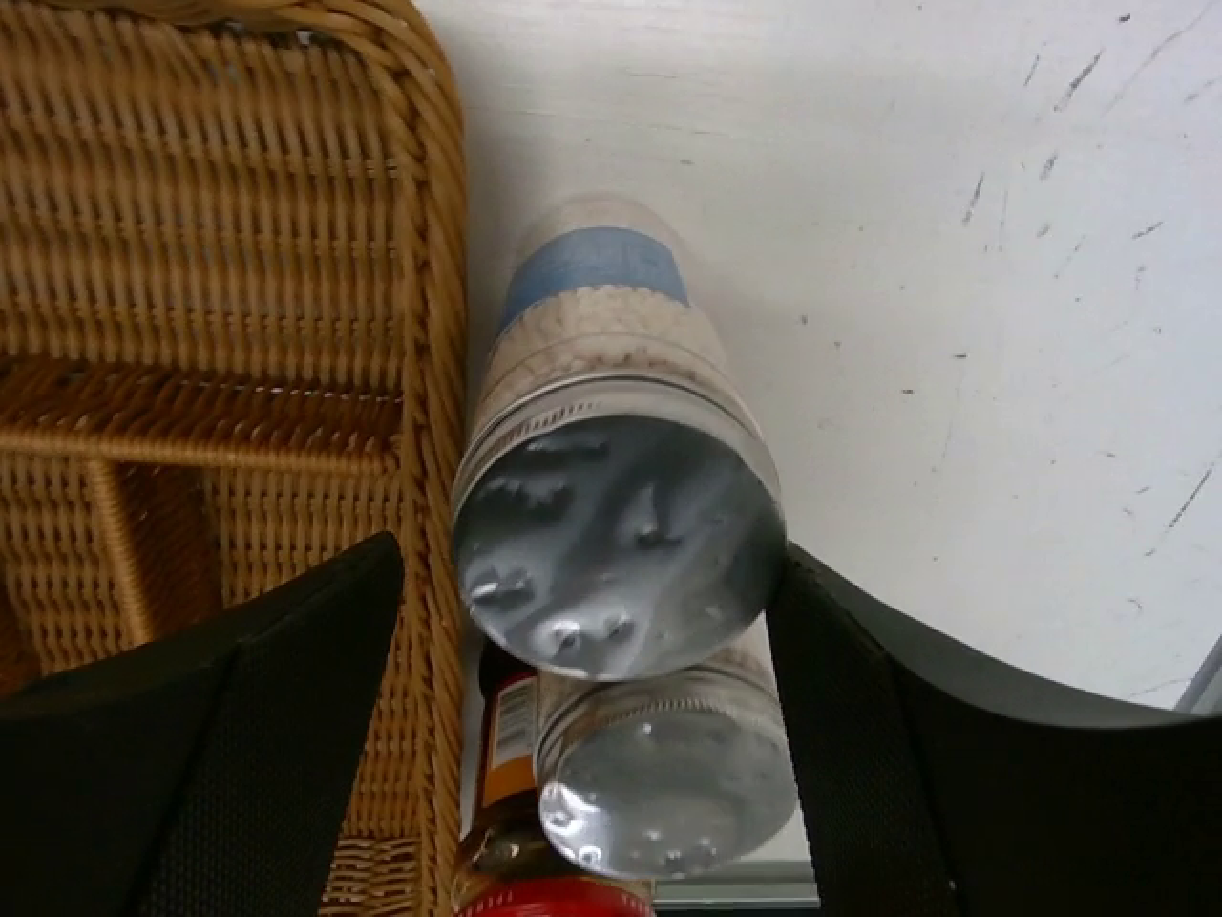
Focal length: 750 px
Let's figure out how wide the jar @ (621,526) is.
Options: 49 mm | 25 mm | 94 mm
49 mm

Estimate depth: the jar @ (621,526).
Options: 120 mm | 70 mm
120 mm

